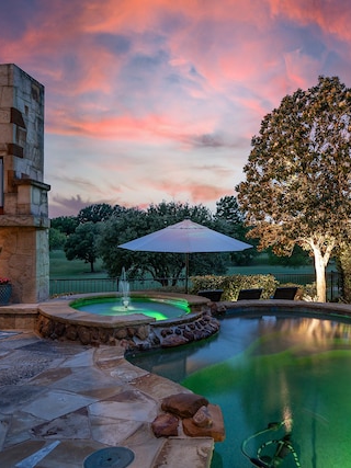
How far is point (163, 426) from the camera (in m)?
3.158
